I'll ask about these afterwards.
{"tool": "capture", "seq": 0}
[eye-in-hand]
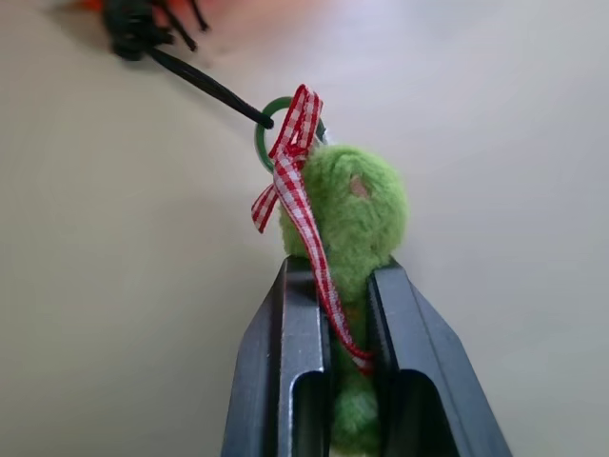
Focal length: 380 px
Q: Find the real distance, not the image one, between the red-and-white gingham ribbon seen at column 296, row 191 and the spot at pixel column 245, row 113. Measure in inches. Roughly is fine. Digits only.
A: 2
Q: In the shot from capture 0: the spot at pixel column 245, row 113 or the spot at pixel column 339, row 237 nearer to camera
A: spot at pixel column 339, row 237
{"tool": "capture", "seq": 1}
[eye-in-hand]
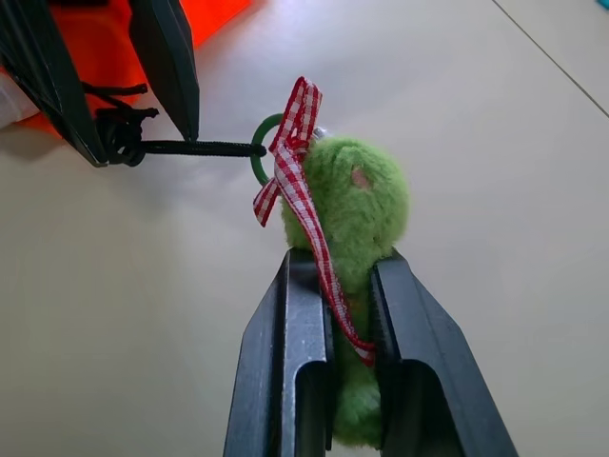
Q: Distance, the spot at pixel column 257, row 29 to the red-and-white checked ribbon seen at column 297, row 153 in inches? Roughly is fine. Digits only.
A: 7
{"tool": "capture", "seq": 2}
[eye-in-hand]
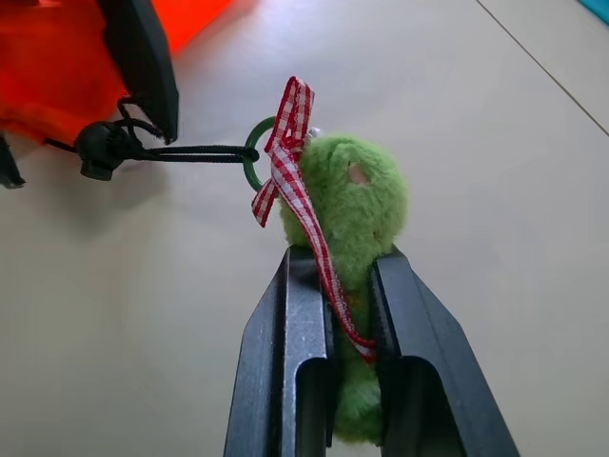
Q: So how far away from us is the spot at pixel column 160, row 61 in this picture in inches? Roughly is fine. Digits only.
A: 5
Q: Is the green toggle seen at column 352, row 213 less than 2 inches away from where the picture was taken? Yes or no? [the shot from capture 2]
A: No
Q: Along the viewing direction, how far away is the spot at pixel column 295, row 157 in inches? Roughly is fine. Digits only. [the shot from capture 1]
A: 3
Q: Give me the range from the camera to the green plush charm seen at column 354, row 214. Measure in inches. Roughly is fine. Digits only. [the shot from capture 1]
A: 3
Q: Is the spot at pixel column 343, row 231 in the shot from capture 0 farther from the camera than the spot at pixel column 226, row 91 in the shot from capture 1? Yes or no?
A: No
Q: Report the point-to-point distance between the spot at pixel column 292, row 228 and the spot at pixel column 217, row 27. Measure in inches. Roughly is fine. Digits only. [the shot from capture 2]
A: 7
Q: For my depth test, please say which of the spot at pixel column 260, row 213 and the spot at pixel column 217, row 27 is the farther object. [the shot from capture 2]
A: spot at pixel column 217, row 27
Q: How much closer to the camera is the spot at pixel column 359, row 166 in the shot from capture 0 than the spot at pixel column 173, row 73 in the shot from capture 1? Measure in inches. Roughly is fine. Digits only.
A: 2
